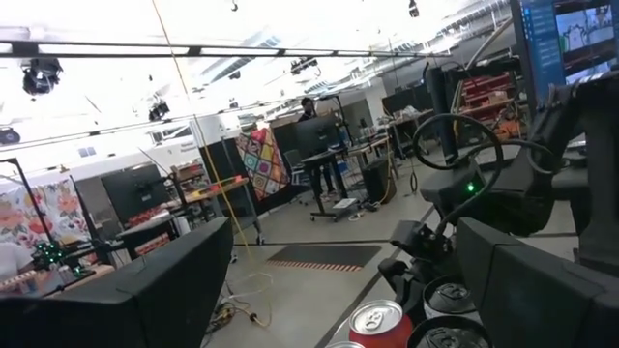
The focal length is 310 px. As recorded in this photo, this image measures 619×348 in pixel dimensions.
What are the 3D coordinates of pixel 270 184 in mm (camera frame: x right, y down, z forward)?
(-798, 137, 5973)

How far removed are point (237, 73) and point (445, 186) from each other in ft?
17.633

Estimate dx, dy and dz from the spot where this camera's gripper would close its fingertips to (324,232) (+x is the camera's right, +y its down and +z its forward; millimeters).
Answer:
(148, 699, 3946)

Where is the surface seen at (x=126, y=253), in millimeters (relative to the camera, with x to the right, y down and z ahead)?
(-1829, 755, 3054)

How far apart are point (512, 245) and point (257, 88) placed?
5559 millimetres

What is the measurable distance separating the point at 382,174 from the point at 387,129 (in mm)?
1189

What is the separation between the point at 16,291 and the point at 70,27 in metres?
2.488

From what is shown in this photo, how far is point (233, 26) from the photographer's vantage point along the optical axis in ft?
12.268

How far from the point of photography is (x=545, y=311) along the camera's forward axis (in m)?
0.067

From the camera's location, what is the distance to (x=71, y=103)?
12.998 feet

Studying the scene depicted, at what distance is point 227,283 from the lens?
3.421m

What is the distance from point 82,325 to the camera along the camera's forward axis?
45mm

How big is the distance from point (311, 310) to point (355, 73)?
406.5 cm

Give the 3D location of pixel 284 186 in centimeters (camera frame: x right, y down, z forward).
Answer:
(-53.1, 17.7, 608.4)

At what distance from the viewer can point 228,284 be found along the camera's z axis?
3.383m

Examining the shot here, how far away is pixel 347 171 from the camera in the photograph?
5.197 meters

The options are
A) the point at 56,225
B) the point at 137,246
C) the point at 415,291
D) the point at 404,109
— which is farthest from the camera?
the point at 404,109

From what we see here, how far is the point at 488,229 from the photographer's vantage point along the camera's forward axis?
0.304 ft

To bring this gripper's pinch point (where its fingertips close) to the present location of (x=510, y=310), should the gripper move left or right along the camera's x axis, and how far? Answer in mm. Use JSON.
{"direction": "right", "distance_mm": 39}

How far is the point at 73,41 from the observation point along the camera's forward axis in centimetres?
223.8

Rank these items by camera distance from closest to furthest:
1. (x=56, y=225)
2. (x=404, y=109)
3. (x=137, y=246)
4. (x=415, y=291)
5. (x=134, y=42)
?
(x=415, y=291)
(x=134, y=42)
(x=137, y=246)
(x=56, y=225)
(x=404, y=109)

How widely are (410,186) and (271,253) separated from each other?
2310 millimetres

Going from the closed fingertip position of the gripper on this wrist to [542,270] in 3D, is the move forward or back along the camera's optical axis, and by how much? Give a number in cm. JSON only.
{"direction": "back", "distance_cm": 4.1}

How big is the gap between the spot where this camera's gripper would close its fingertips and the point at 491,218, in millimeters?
360

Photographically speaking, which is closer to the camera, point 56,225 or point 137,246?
point 137,246

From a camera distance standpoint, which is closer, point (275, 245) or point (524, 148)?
point (524, 148)

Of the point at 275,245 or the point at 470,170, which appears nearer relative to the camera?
the point at 470,170
